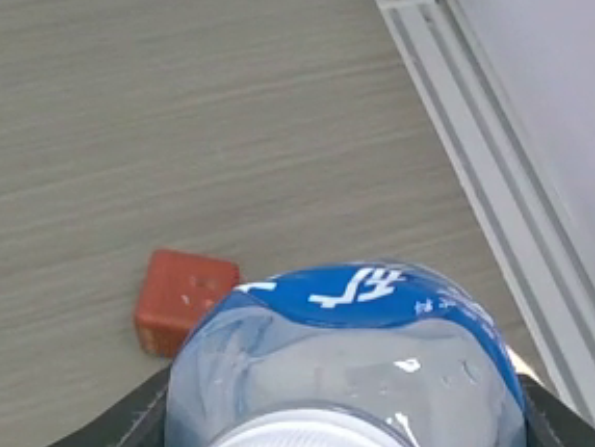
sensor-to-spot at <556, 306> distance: 605 mm.
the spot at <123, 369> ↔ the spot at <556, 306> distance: 320 mm.
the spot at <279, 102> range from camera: 677 mm.
